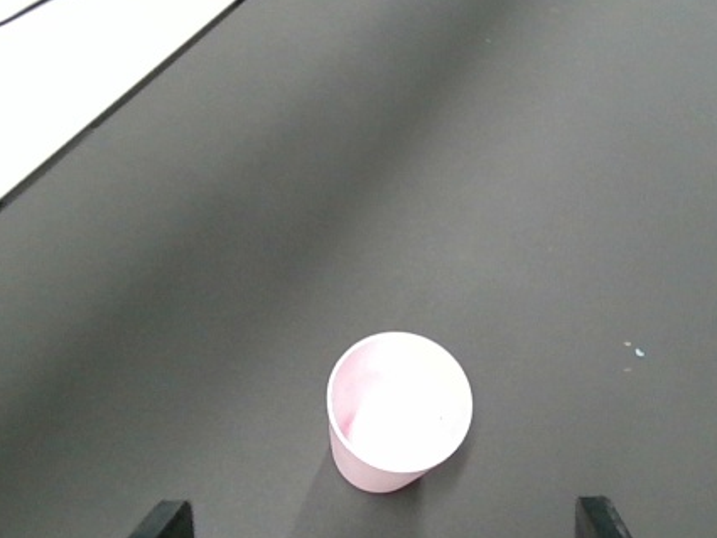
Can you estimate how far the cup at [398, 415] is from the spot at pixel [542, 530]? Use meters.
0.112 m

Compute the depth of the spot at pixel [542, 530] in camera coordinates. Use meters.
0.383 m

Is it the case that the spot at pixel [149, 123] lies farther from the camera than the spot at pixel [297, 515]? Answer yes or no.
yes

Which is the more faraway one, the cup at [398, 415] or the spot at pixel [603, 100]?
the spot at pixel [603, 100]

